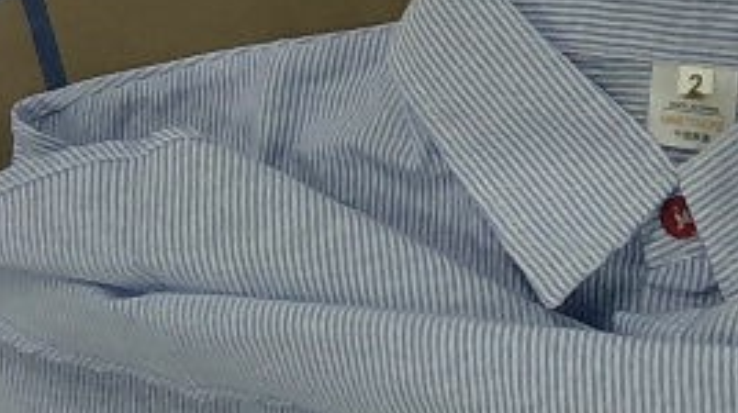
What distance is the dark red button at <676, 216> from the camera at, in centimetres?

34.8 centimetres.

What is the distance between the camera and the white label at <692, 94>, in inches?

13.7 inches.

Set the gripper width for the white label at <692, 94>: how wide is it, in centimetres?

2.3 centimetres.

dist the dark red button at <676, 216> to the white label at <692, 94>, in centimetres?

3.3 centimetres.

